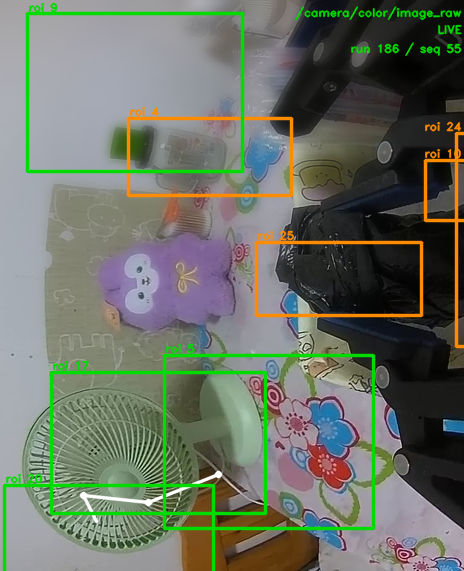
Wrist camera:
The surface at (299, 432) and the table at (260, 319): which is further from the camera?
table at (260, 319)
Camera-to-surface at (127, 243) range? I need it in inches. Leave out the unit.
20.3
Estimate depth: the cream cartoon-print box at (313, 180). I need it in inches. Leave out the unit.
7.4
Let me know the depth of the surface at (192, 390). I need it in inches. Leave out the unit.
21.5
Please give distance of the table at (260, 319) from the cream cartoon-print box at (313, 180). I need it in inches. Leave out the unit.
9.3
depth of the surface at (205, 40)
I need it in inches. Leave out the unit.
25.2
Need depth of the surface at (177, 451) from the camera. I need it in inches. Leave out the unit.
12.3
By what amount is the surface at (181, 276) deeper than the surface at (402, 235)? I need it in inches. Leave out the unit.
13.3
